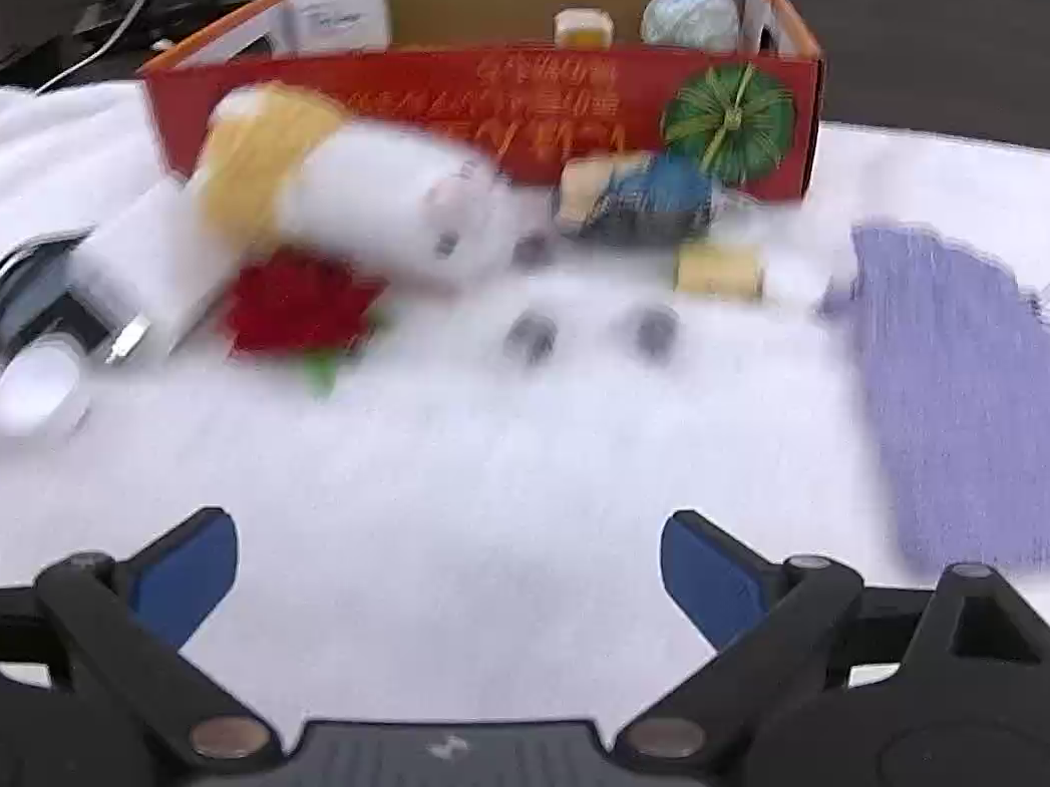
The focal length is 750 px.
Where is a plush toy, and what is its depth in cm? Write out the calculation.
Pixel: (406, 204)
Edges: (347, 260), (380, 123)
Size in pixels = sqrt((380 - 347)^2 + (260 - 123)^2) = 141 px
Physical size ≈ 4.9 cm
Depth = focal length * physical size / size in pixels = 750 * 4.9 / 141 = 26.1 cm
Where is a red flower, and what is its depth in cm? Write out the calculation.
Pixel: (295, 303)
Edges: (229, 300), (372, 304)
Size in pixels = sqrt((372 - 229)^2 + (304 - 300)^2) = 143 px
Physical size ≈ 5.3 cm
Depth = focal length * physical size / size in pixels = 750 * 5.3 / 143 = 27.8 cm
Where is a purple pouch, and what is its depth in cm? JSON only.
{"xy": [991, 434], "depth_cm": 18.6}
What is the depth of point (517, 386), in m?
0.244
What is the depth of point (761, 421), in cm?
21.8
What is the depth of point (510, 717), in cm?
16.1
